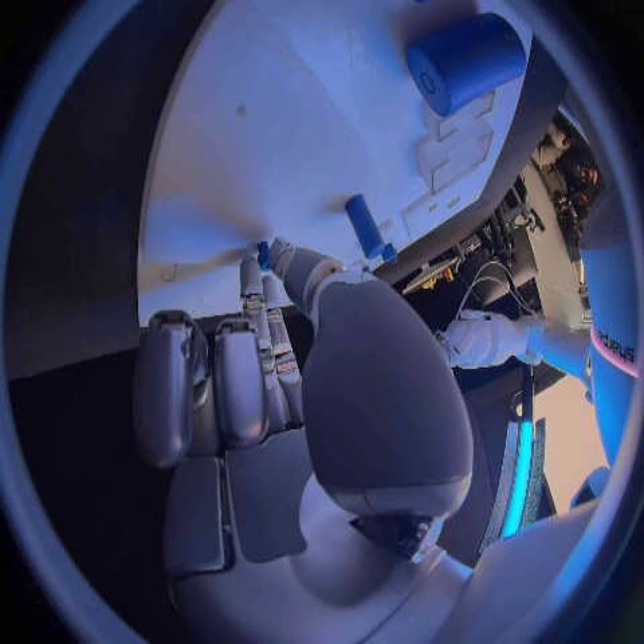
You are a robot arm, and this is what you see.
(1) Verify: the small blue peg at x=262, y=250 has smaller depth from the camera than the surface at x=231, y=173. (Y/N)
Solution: N.
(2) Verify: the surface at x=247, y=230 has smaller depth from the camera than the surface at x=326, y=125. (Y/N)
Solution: N.
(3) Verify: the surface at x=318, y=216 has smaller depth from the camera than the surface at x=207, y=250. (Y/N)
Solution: N.
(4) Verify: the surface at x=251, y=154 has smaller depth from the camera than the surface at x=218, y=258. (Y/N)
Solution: Y.
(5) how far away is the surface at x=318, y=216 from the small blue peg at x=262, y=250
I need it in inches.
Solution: 2.1
